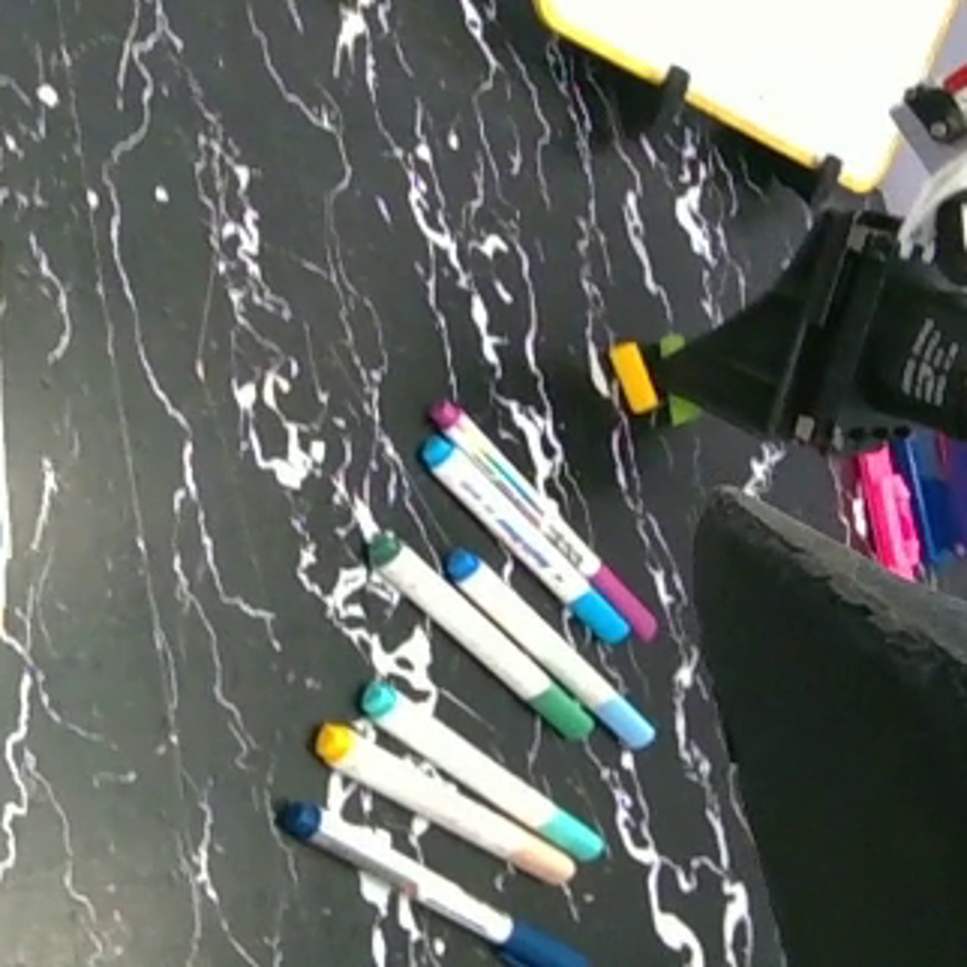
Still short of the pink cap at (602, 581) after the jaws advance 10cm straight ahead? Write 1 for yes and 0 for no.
1
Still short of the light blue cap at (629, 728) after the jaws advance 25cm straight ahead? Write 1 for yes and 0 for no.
0
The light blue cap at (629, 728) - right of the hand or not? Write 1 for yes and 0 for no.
1
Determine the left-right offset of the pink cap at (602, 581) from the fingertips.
10.3cm to the right, more or less.
